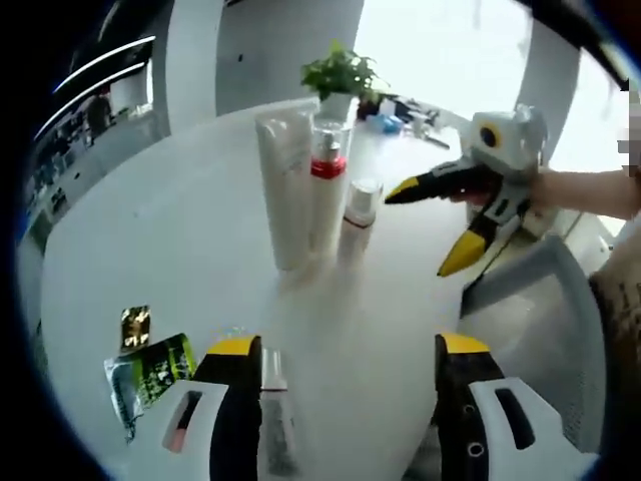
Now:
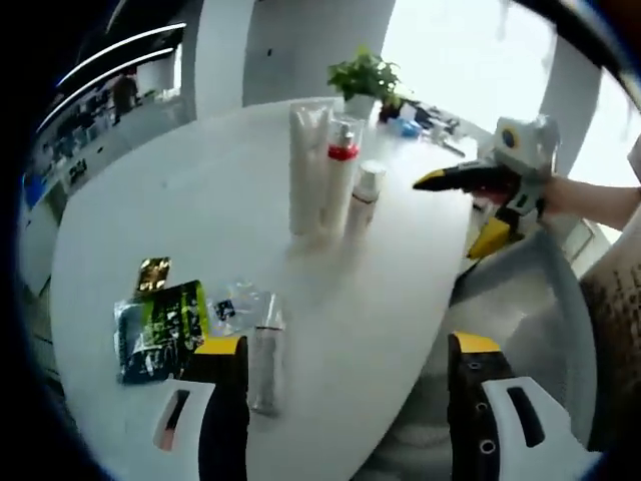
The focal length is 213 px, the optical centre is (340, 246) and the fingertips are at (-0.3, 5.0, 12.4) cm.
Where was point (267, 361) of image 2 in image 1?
[277, 426]
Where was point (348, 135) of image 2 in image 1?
[333, 146]
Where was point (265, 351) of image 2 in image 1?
[273, 415]
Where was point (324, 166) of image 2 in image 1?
[308, 184]
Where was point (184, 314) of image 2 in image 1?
[175, 373]
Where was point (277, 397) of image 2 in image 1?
[292, 456]
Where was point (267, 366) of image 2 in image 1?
[277, 431]
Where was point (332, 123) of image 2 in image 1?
[314, 133]
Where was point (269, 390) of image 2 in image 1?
[283, 453]
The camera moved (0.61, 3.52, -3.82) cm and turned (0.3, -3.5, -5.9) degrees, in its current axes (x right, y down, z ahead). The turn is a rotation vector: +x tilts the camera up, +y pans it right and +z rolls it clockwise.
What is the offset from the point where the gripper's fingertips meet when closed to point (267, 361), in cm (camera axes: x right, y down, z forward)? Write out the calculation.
In image 1: (277, 426)
Lens distortion: too large to triangulate
Depth by eye ≈ 15.7 cm
Right of the camera ≈ -6.3 cm
Down from the camera ≈ 10.0 cm
Offset = (right, down, depth) − fingertips = (-6.3, 10.0, 15.7) − (-0.3, 5.0, 12.4) = (-6.0, 5.0, 3.3) cm
Between the fingers? no
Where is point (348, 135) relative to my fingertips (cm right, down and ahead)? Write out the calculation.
In image 1: (333, 146)
Lens distortion: too large to triangulate
Depth by eye ≈ 21.8 cm
Right of the camera ≈ 0.8 cm
Down from the camera ≈ -12.5 cm
Offset = (right, down, depth) − fingertips = (0.8, -12.5, 21.8) − (-0.3, 5.0, 12.4) = (1.1, -17.5, 9.4) cm
Between the fingers? no
